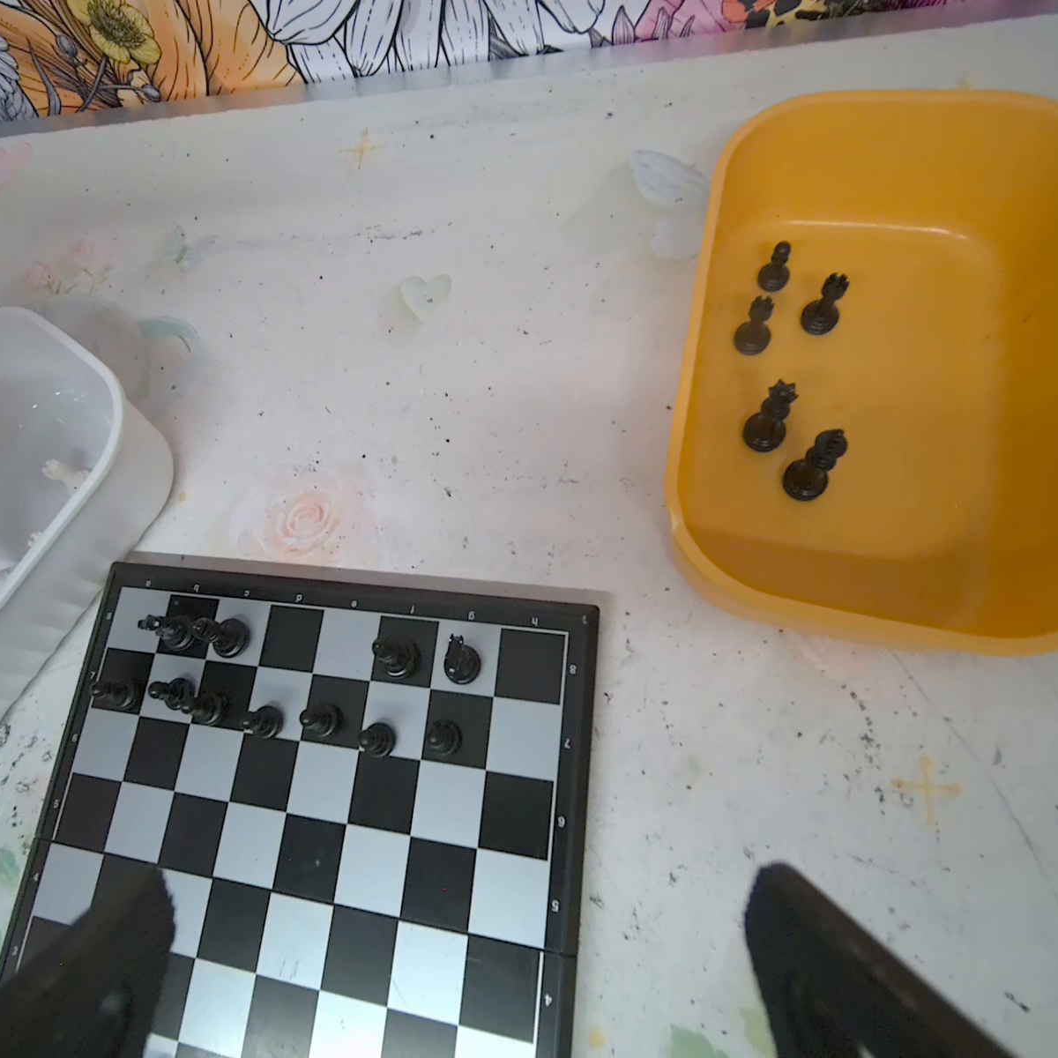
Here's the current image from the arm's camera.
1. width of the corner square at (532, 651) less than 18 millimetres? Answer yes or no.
no
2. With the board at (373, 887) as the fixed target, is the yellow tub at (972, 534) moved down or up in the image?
down
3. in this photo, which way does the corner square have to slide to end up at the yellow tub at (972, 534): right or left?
right
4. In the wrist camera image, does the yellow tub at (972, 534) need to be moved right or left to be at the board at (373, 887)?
left
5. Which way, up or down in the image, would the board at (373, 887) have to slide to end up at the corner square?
up
